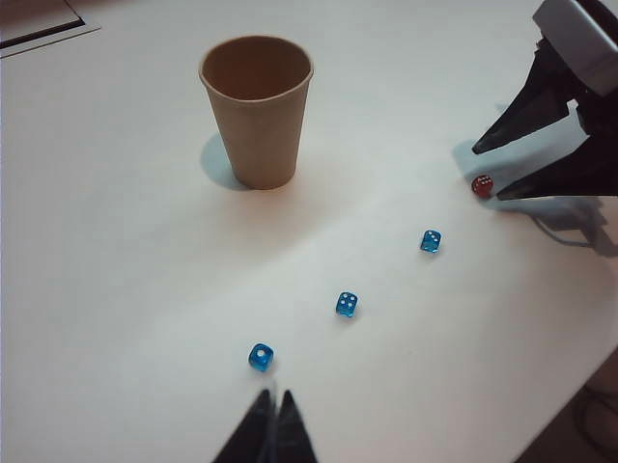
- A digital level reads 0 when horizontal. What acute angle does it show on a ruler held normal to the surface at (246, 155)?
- Roughly 8°
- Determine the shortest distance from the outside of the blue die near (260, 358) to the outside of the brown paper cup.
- Roughly 0.126 m
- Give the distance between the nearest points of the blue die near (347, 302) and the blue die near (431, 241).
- Roughly 0.068 m
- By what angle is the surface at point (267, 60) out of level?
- Roughly 77°
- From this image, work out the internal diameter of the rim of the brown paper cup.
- Roughly 0.068 m
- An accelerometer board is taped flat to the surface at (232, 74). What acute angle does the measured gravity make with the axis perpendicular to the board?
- Roughly 80°
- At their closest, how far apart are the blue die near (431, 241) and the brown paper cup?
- Roughly 0.106 m
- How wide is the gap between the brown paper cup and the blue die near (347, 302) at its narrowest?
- Roughly 0.104 m
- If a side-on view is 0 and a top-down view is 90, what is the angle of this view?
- Roughly 53°
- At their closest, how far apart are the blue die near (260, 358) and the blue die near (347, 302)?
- Roughly 0.048 m
